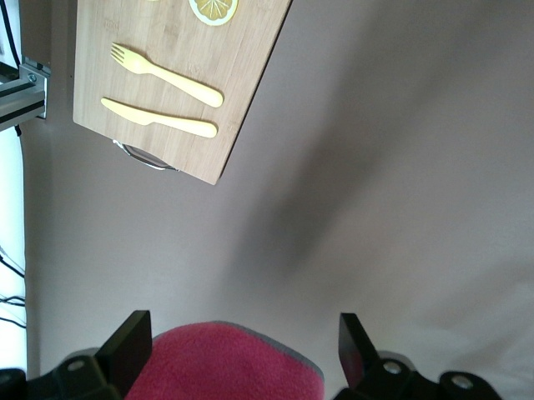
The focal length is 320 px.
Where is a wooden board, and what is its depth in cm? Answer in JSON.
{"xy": [225, 56], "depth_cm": 40.5}
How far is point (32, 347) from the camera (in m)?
0.962
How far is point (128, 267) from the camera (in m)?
0.678
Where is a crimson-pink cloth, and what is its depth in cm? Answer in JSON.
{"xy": [206, 360], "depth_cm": 17.3}
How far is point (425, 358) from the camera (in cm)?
68.3
